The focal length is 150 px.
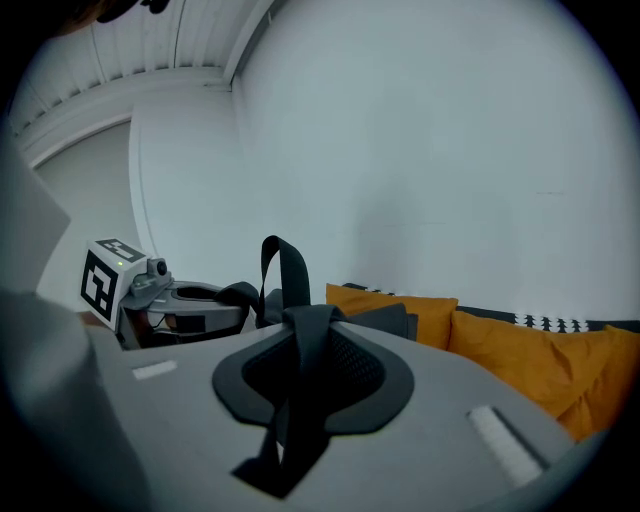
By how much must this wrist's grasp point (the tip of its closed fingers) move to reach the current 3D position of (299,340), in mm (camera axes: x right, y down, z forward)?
(-7, 7, -12)

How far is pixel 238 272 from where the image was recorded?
122.5 cm

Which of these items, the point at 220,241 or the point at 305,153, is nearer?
the point at 305,153

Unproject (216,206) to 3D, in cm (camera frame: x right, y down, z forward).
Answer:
(-86.9, -39.0, 108.7)

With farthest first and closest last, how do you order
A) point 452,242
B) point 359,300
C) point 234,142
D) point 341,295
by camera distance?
point 234,142 > point 341,295 > point 359,300 > point 452,242

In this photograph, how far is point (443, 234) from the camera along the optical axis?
16.18 inches

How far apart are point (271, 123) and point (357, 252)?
3.450ft

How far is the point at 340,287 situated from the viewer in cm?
71.2

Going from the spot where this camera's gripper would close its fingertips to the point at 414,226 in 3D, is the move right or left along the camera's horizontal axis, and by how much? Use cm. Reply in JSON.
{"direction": "right", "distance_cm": 33.7}

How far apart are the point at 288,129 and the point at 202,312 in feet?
3.36

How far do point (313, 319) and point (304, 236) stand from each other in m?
0.87

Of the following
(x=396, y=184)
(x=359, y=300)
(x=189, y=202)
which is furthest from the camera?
(x=189, y=202)

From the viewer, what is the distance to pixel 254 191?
50.01 inches

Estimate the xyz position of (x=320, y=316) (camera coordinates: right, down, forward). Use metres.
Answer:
(0.000, 0.047, 0.106)

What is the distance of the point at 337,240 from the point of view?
768 millimetres

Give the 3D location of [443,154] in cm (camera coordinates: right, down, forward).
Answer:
(37.0, -29.7, 33.0)

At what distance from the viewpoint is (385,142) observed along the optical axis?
444 mm

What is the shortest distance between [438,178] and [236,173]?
144.5 centimetres

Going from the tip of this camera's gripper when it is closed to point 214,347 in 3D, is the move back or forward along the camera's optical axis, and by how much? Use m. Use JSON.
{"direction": "back", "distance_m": 0.049}

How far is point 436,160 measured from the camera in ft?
1.16

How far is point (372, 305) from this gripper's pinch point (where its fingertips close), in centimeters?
49.1

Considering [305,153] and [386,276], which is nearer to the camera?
[386,276]

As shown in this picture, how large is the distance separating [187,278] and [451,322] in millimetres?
1601

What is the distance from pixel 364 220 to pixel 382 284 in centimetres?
30.1

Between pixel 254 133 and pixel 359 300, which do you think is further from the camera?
pixel 254 133

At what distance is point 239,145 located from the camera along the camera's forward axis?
1137 millimetres

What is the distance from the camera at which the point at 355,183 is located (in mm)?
591
